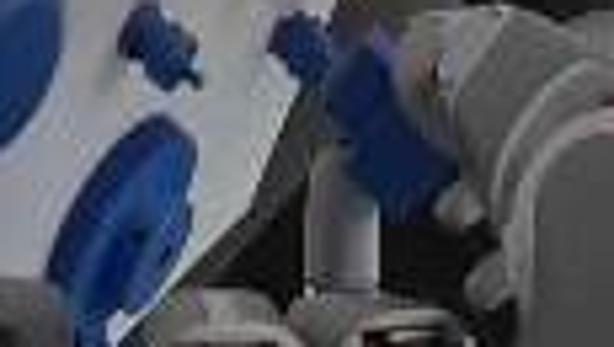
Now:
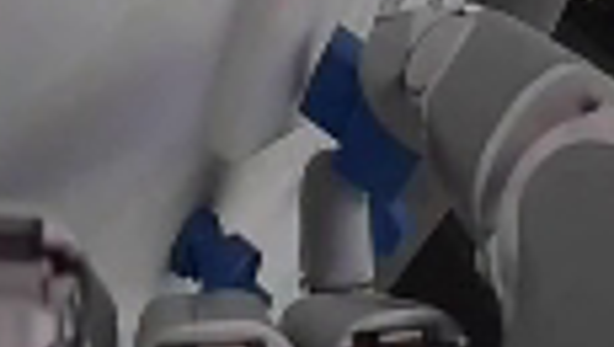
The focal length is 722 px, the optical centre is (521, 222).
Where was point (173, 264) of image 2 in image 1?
[123, 42]
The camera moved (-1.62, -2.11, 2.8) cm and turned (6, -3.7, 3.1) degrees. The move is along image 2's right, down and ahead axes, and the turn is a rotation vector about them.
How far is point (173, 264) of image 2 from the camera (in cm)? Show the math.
Same point in image 1: (123, 42)
Lens distortion: too large to triangulate
Depth ≈ 14.5 cm
